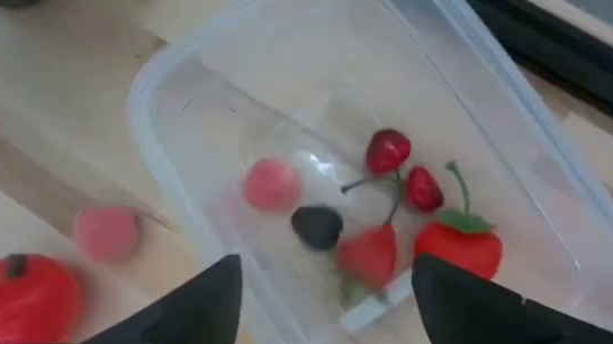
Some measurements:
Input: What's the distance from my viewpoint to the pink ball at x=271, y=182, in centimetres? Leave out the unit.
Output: 20.6
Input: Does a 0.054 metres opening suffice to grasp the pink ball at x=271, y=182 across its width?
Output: Yes.
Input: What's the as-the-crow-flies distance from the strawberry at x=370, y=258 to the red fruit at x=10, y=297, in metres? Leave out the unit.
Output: 0.178
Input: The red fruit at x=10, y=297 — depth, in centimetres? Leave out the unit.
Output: 16.9
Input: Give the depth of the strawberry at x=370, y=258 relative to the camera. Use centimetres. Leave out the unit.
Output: 19.8
